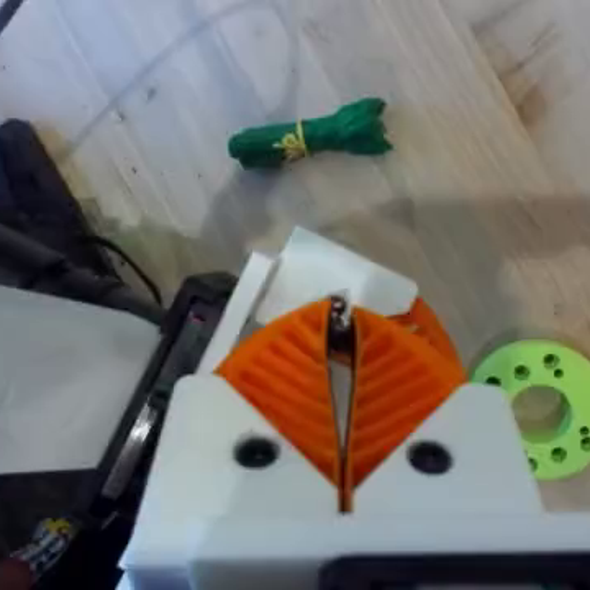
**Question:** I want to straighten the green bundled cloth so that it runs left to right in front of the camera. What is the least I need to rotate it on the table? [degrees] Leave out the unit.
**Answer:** 10

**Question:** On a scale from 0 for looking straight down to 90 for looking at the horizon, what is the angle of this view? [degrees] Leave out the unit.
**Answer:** 13

